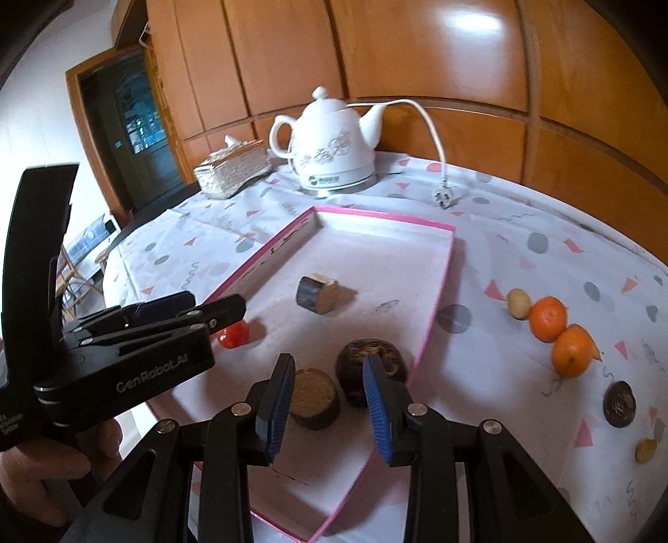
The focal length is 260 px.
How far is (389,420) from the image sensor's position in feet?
0.240

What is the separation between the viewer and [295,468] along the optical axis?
0.446 feet

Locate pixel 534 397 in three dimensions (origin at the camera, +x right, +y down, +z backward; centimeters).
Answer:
(15.7, 8.1, -13.6)

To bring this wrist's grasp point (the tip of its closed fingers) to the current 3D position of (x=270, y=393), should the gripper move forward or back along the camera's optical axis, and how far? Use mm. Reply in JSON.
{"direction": "back", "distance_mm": 41}

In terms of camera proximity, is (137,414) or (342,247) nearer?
(137,414)

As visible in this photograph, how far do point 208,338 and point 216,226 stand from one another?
0.394 meters

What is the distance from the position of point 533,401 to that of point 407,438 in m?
0.152

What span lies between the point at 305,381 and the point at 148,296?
296mm

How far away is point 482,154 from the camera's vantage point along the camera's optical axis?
0.354 metres

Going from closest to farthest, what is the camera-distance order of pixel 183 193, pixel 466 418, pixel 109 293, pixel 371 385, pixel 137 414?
pixel 371 385
pixel 466 418
pixel 137 414
pixel 109 293
pixel 183 193

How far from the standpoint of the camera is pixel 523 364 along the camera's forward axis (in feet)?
0.519

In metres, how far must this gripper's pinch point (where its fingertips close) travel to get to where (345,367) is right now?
0.035

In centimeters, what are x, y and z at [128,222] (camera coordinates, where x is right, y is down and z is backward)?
(-184.2, -63.7, -178.0)

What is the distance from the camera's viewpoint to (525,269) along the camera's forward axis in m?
0.230

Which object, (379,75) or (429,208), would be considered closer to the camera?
(429,208)

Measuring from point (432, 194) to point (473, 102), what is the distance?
0.209 metres

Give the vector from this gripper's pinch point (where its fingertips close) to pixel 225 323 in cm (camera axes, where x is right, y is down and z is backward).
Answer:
(-6.3, -1.7, -1.8)

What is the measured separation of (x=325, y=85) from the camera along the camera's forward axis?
0.450 m

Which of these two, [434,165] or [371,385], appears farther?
[434,165]

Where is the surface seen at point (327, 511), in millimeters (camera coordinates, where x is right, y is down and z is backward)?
(0, 131, -111)

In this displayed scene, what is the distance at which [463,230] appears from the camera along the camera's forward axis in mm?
272

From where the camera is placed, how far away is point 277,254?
297 millimetres

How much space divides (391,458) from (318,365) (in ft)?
0.428

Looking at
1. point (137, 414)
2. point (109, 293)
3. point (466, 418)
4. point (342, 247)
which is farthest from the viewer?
point (109, 293)

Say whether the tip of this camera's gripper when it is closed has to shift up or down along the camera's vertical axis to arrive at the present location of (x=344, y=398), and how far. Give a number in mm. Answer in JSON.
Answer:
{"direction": "down", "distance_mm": 38}

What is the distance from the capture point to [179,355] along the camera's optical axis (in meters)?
0.089

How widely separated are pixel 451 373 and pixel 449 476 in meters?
0.137
